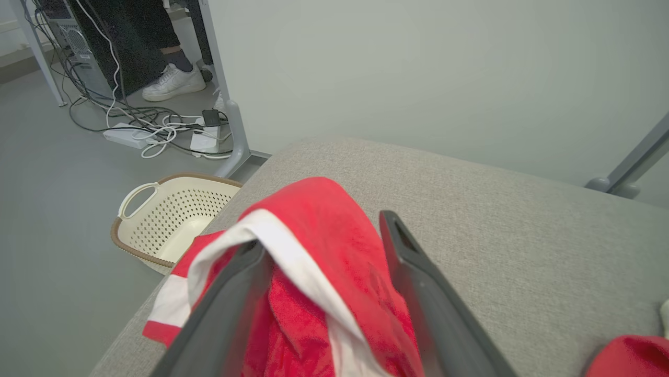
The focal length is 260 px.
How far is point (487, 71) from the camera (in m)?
0.484
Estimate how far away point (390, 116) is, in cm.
61.4
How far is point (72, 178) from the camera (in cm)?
83.1
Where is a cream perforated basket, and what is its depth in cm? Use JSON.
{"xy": [154, 232], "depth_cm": 60.1}
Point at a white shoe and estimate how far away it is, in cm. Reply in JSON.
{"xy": [177, 82], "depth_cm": 123.6}
